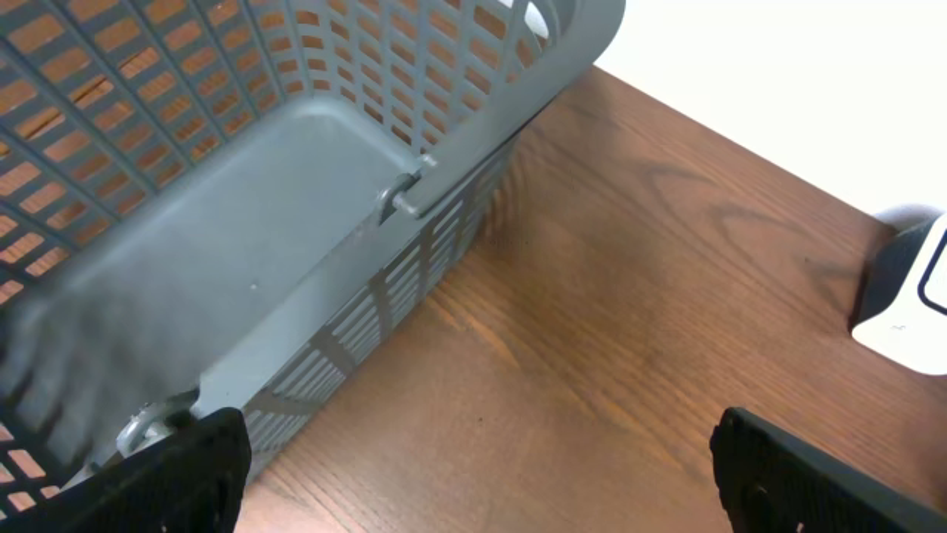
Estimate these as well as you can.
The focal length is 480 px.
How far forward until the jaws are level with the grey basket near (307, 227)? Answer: The gripper's remaining advance to be level with the grey basket near (307, 227) is 33.0cm.
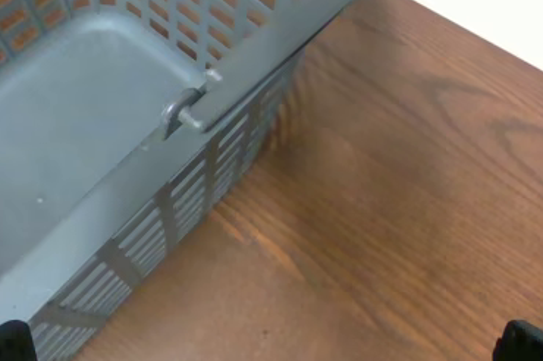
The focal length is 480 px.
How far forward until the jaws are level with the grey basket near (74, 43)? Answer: The gripper's remaining advance to be level with the grey basket near (74, 43) is 40.3cm.
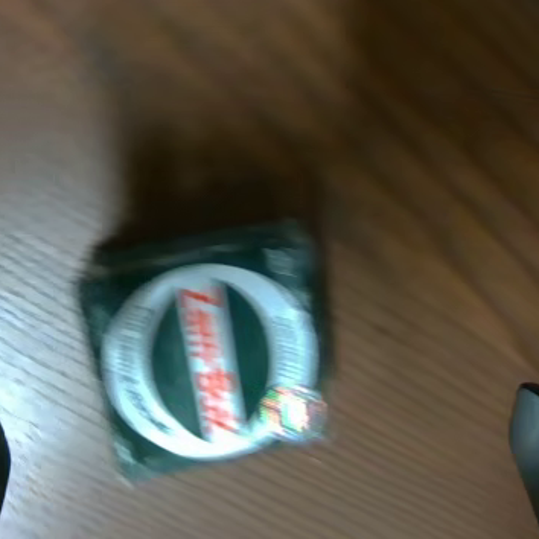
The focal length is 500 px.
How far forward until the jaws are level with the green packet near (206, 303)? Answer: The gripper's remaining advance to be level with the green packet near (206, 303) is 3.9cm.
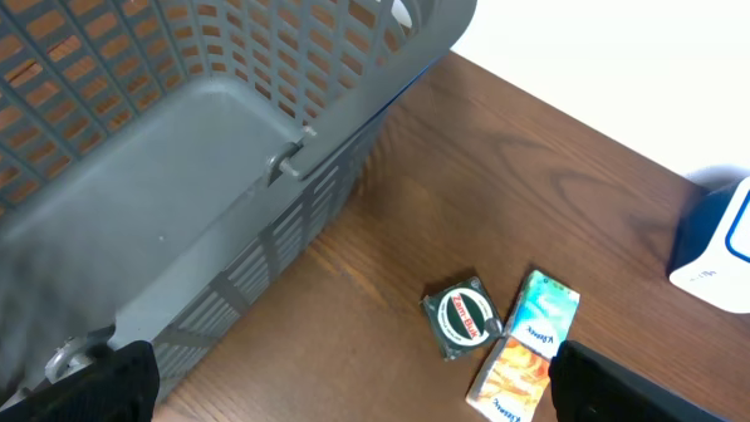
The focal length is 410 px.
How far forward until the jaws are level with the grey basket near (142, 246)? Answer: The gripper's remaining advance to be level with the grey basket near (142, 246) is 29.0cm.
